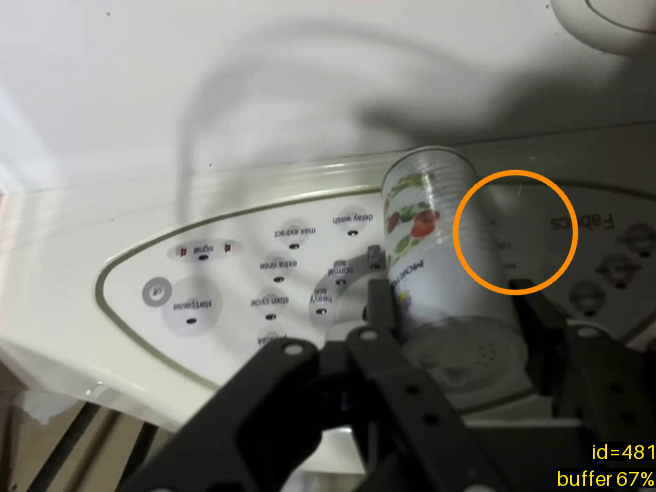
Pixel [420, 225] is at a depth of 0.170 m.
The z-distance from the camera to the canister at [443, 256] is 0.156 m.
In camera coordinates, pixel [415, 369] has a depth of 0.103 m.
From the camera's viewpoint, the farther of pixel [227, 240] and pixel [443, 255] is pixel [227, 240].
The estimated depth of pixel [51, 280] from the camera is 0.328 m.
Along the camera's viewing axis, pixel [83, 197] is 0.347 m out.
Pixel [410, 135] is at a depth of 0.301 m.
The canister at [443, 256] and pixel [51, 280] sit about 0.272 m from each other.
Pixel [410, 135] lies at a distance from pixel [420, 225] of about 0.145 m.
